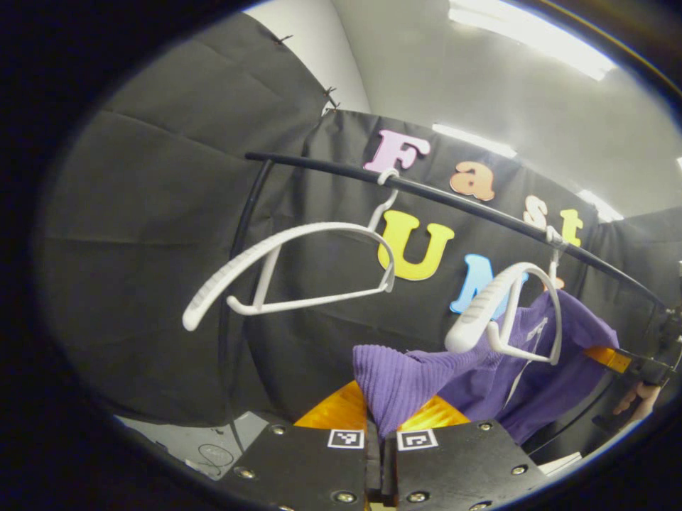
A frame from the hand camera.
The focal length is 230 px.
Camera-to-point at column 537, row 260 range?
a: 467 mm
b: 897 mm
b
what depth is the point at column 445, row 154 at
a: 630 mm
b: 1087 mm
b
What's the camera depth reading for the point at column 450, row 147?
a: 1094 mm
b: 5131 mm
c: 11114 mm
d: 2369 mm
a
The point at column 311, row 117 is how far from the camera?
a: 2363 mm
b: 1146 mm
b
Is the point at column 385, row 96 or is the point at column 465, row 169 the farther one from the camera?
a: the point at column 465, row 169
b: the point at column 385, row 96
b
